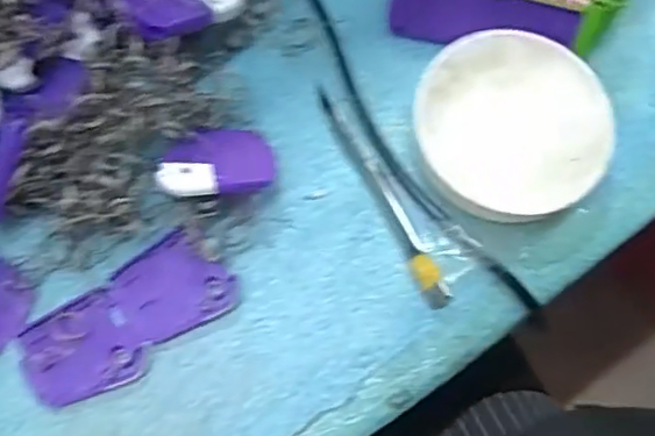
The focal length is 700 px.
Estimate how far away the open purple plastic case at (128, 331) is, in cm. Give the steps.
Edges: (31, 390), (222, 264)
Physical span parallel to the image plane ~ 12.2 cm
Apparent span = sqrt((222 - 31)**2 + (390 - 264)**2) = 229 px
Depth = focal length * physical span / apparent span = 700 * 12.2 / 229 = 37.3 cm
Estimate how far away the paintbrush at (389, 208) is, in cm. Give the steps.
Edges: (323, 90), (443, 308)
Physical span parallel to the image plane ~ 13.9 cm
Apparent span = sqrt((443 - 323)**2 + (308 - 90)**2) = 249 px
Depth = focal length * physical span / apparent span = 700 * 13.9 / 249 = 39.1 cm
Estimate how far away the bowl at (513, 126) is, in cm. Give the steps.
Edges: (411, 123), (615, 123)
Physical span parallel to the image plane ~ 11.4 cm
Apparent span = 615 - 411 = 204 px
Depth = focal length * physical span / apparent span = 700 * 11.4 / 204 = 39.1 cm
